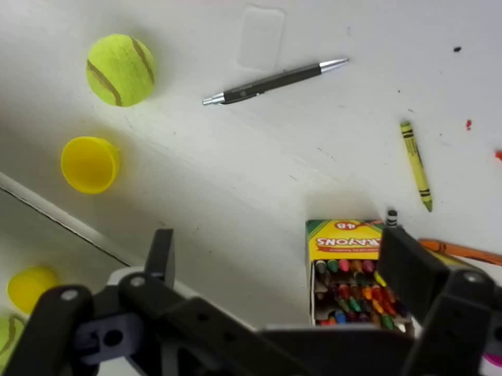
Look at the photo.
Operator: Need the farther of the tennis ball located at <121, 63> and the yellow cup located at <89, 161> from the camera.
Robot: yellow cup
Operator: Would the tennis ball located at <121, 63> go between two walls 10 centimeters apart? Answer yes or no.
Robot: yes
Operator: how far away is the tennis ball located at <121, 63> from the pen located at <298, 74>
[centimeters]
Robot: 15.6
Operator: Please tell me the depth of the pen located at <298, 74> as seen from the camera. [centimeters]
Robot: 34.5
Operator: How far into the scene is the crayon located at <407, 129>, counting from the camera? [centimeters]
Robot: 34.0
